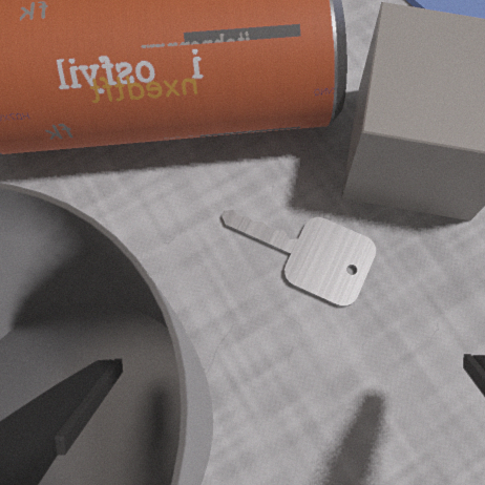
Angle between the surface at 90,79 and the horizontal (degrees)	42
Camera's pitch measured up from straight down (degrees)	19
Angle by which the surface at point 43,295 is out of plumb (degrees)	4
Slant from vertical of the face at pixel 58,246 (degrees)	2
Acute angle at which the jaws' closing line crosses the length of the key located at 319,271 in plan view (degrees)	25
